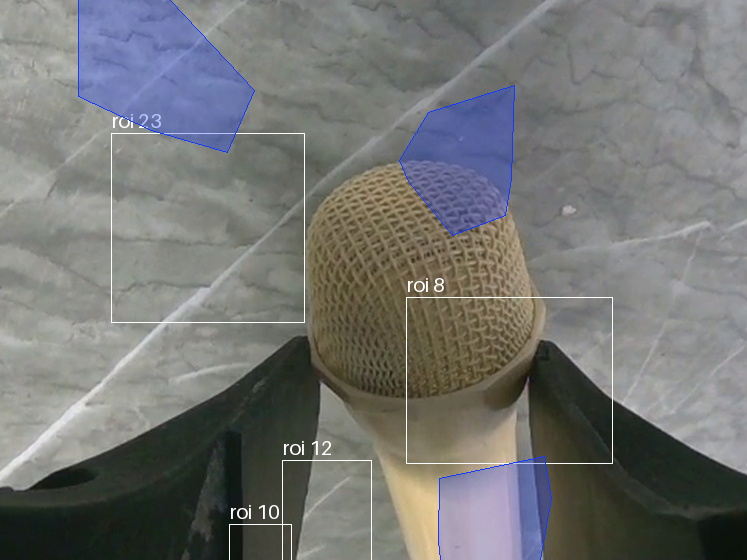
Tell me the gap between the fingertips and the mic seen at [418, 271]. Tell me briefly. 0.035 meters from the fingertips.
